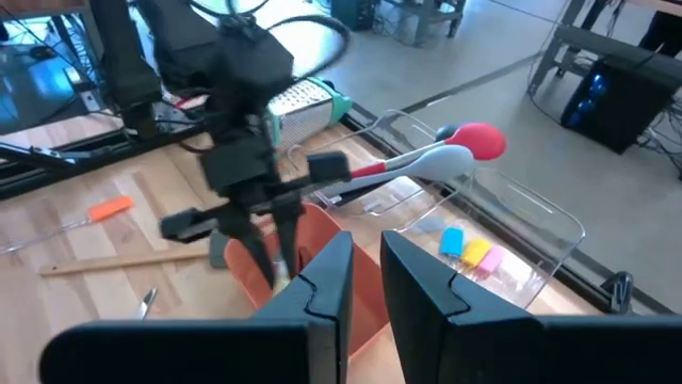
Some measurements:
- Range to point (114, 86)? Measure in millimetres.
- 544 millimetres
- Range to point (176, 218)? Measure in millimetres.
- 316 millimetres
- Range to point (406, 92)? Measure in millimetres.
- 2747 millimetres
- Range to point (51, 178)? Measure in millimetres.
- 566 millimetres
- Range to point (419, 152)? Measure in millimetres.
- 558 millimetres
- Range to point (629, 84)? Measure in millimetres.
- 2229 millimetres
